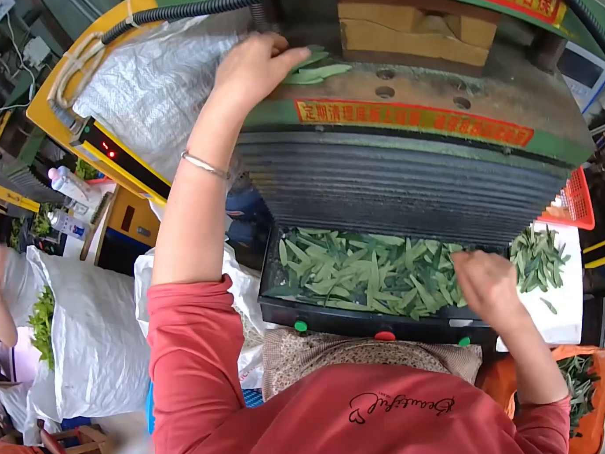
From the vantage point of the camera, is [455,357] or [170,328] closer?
[170,328]

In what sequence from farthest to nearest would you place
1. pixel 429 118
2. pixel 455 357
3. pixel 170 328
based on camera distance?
pixel 455 357
pixel 429 118
pixel 170 328

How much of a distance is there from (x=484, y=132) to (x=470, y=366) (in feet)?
1.497

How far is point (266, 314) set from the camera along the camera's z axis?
0.650 metres

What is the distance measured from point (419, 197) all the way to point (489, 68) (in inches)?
8.48

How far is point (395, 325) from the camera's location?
0.454 metres

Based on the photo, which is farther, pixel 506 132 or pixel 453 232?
pixel 453 232

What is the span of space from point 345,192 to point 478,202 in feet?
0.670

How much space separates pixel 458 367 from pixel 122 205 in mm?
1248

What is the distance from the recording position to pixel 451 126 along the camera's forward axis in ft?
0.825

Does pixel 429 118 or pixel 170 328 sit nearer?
pixel 170 328

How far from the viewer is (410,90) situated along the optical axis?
24.6 centimetres

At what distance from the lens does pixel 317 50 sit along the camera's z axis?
287 mm

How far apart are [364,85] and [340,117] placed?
0.046 m

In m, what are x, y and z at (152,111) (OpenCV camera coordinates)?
(-0.195, -0.146, 0.286)

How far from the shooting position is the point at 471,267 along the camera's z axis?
0.869ft

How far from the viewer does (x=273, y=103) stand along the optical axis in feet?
0.954

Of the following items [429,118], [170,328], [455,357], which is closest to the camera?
[170,328]

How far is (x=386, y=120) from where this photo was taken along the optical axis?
0.894ft

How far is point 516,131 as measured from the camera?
0.220m

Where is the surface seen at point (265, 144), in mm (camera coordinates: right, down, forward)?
(-50, -110, 352)

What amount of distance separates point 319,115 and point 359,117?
0.149 feet

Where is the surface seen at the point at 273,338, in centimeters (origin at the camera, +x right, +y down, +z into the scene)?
(-6.3, 22.6, 52.0)
